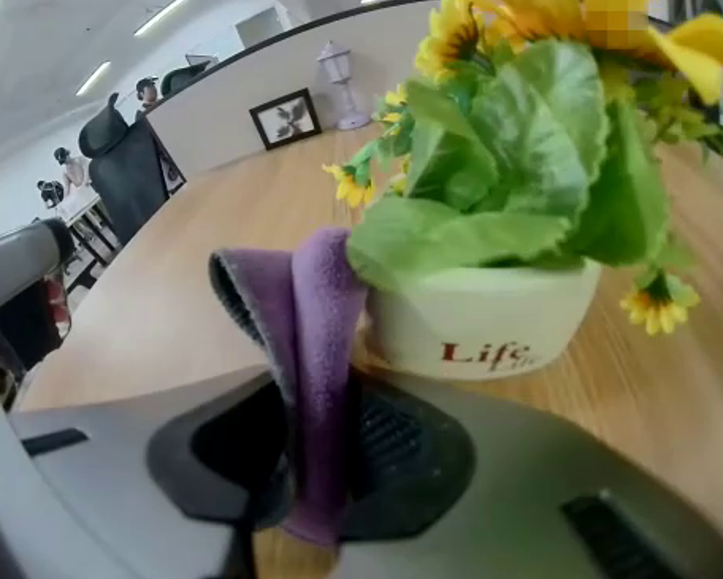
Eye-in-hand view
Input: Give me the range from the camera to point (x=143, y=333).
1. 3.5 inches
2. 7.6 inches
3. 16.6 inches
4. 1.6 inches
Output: 2
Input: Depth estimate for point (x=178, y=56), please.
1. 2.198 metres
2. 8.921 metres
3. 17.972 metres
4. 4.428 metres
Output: 1
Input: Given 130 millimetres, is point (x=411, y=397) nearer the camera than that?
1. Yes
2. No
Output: 1
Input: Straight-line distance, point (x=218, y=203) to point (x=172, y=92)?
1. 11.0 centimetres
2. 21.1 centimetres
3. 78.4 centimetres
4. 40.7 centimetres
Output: 4
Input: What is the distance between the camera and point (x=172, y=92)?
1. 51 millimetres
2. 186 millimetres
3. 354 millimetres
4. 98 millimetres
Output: 3
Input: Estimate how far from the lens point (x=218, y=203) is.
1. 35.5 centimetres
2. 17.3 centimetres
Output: 1
